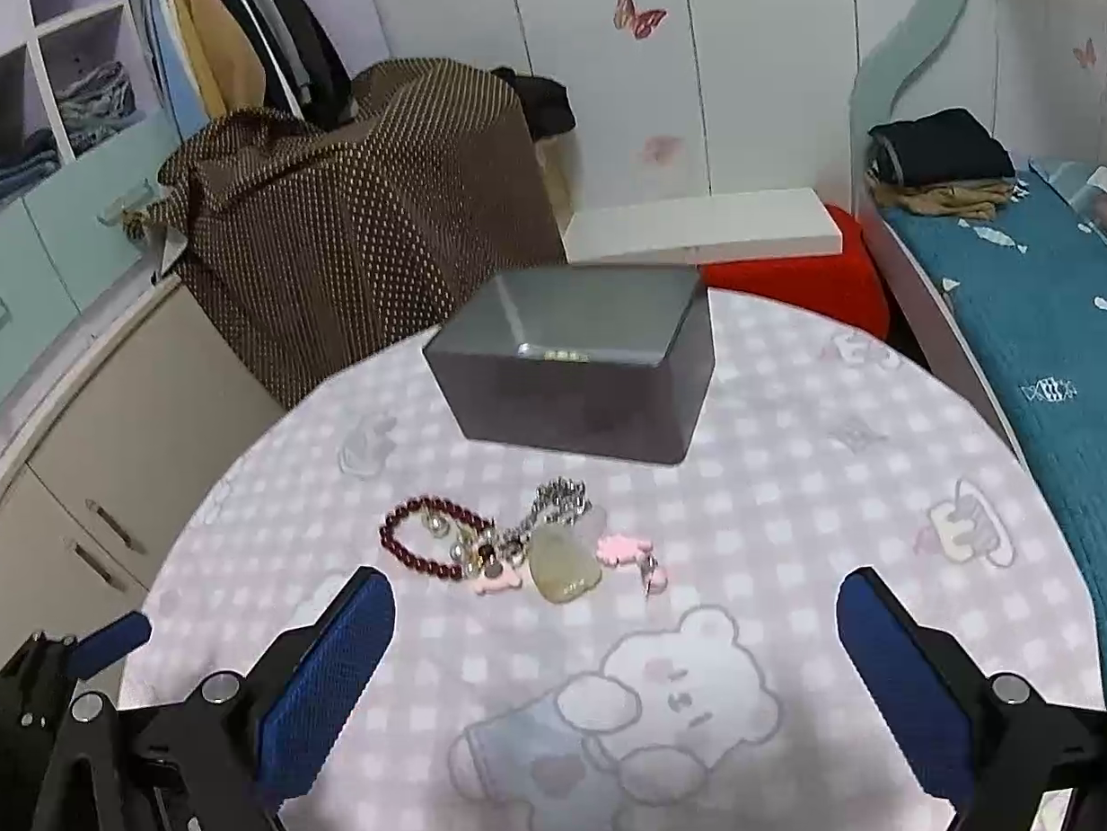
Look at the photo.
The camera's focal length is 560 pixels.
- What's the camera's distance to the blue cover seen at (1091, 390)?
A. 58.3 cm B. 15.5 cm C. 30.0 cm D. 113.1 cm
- A.
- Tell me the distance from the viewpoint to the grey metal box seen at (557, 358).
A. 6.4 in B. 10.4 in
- B.
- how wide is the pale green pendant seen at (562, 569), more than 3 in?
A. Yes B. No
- B.
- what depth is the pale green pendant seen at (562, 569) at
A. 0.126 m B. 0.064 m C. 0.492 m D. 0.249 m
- D.
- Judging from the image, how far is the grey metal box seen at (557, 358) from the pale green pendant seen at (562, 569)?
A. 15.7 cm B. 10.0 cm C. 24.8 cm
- B.
